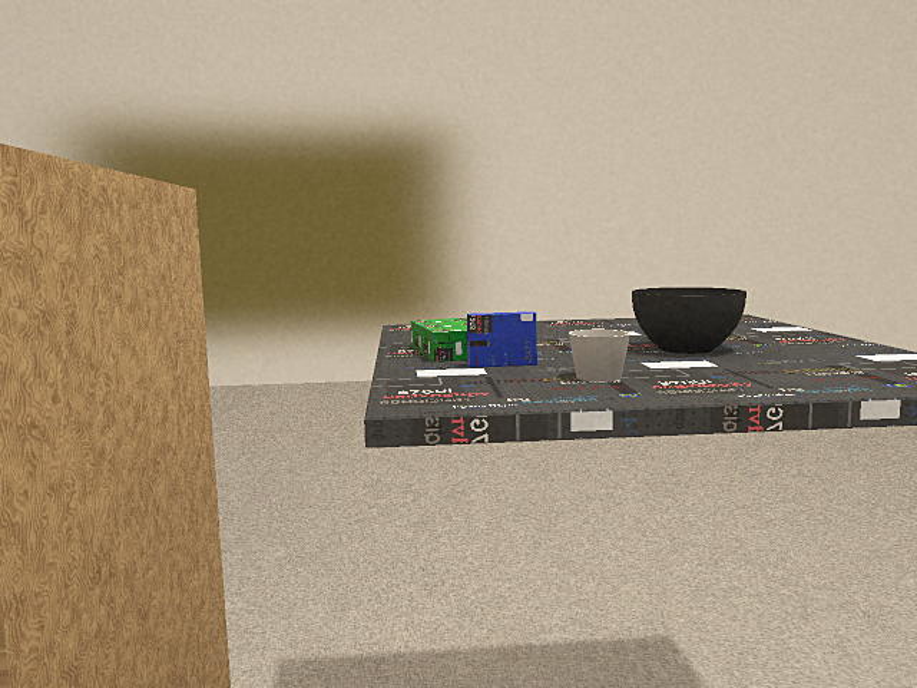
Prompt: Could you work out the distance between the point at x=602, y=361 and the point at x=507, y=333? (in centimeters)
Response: 15.4

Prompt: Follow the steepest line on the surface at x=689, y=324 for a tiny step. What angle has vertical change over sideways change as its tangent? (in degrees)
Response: 67

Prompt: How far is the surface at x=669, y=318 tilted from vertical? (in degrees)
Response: 18

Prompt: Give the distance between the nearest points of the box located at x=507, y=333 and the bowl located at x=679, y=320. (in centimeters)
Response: 16.7

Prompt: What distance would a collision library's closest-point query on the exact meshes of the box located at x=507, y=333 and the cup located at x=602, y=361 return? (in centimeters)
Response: 7.5

